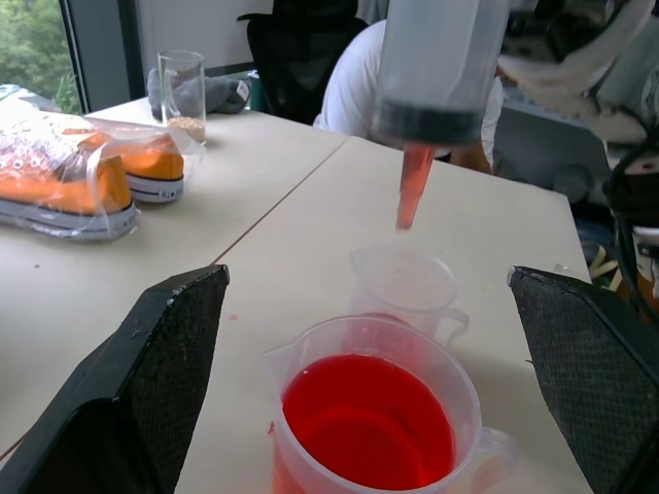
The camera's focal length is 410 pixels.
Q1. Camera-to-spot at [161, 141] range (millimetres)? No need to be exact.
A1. 428 millimeters

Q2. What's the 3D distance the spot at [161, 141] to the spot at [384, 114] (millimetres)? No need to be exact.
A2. 350 millimeters

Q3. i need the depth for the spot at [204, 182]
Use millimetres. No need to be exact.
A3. 518 millimeters

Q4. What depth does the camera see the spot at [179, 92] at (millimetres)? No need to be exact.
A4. 570 millimeters

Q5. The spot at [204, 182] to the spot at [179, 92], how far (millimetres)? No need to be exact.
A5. 157 millimeters

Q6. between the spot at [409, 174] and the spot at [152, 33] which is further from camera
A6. The spot at [152, 33]

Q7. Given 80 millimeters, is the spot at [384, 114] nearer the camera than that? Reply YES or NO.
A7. NO

